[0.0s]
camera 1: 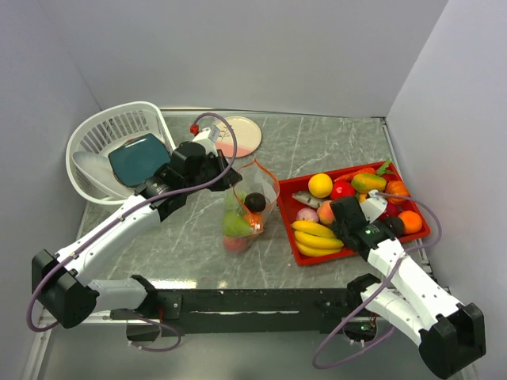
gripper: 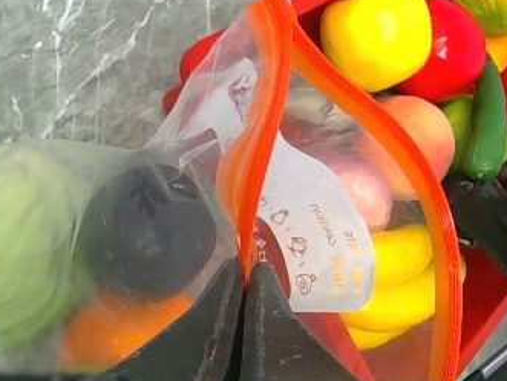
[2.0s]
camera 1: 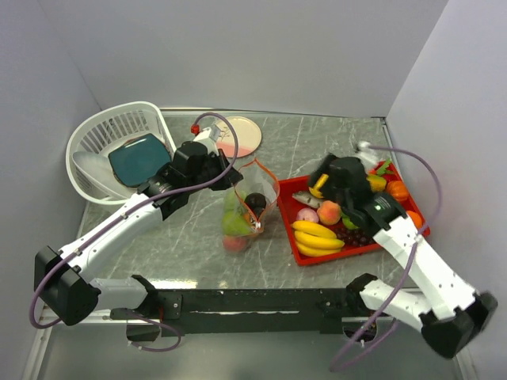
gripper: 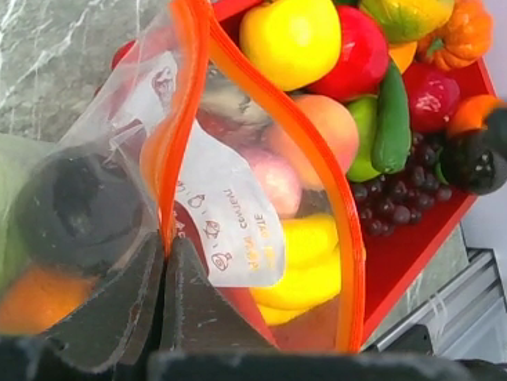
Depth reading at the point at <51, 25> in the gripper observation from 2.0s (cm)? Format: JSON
{"estimate_cm": 37.2}
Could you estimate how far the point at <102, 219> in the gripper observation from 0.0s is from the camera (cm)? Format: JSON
{"estimate_cm": 27.9}
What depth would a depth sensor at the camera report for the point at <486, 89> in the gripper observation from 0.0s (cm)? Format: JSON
{"estimate_cm": 47.5}
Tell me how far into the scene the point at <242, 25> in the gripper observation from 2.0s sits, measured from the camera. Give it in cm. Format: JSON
{"estimate_cm": 40.8}
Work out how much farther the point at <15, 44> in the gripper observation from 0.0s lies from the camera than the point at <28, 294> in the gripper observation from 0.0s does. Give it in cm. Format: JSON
{"estimate_cm": 10.0}
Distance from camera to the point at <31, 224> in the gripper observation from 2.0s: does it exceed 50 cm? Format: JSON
{"estimate": false}
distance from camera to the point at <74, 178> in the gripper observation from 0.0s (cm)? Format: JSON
{"estimate_cm": 28.7}
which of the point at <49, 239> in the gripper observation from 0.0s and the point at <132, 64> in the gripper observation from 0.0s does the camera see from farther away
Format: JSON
{"estimate": "point at <132, 64> in the gripper observation from 0.0s"}
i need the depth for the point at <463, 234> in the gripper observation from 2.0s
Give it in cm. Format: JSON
{"estimate_cm": 76.7}
